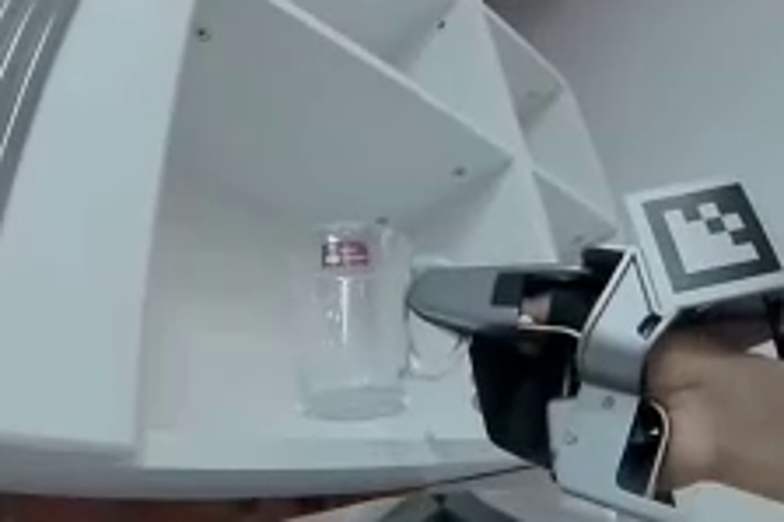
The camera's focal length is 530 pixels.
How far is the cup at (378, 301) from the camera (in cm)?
29.7
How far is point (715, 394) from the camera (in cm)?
21.1
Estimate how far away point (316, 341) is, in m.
0.284
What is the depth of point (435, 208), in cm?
65.2
